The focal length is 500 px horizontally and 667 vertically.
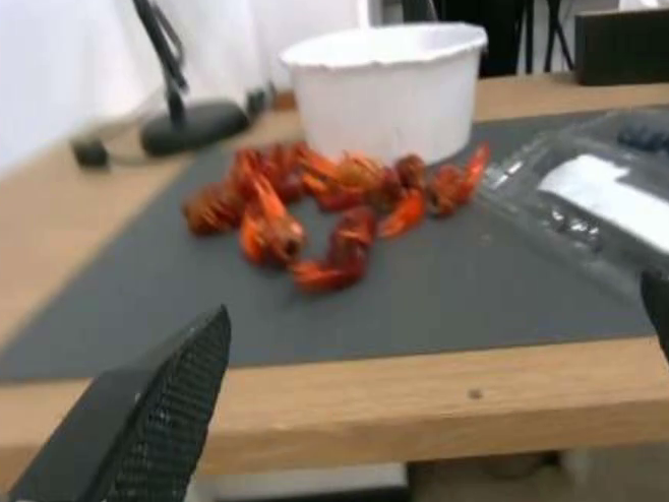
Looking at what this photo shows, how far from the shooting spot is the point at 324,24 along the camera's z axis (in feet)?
2.567

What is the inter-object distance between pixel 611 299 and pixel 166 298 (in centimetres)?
30.2

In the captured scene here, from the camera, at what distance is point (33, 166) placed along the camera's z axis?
72.8cm

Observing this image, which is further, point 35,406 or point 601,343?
point 35,406

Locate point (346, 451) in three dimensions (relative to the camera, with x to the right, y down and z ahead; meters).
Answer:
(0.006, 0.077, 0.253)

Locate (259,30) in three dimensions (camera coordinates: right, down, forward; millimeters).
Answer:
(-117, -263, 815)

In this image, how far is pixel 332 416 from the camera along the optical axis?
254 millimetres

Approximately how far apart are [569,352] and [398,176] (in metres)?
0.202

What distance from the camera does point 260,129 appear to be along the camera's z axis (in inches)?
28.86

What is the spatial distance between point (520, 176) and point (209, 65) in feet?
1.951

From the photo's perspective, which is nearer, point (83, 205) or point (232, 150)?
point (83, 205)

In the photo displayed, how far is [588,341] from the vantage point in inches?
10.34

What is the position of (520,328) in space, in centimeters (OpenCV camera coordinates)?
(10.9, 3.4, 28.2)

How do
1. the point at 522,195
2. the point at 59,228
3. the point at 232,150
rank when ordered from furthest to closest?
the point at 232,150
the point at 59,228
the point at 522,195

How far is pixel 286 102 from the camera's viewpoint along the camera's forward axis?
809mm

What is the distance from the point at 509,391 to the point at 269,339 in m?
0.146

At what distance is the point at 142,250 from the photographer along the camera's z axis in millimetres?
447

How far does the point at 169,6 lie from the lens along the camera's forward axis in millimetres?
834

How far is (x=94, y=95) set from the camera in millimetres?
890

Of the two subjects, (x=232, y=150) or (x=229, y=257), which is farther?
(x=232, y=150)

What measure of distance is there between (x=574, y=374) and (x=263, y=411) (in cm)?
16.3

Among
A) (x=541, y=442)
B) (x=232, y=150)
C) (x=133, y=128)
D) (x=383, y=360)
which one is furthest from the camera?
(x=133, y=128)

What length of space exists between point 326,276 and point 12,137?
0.824m
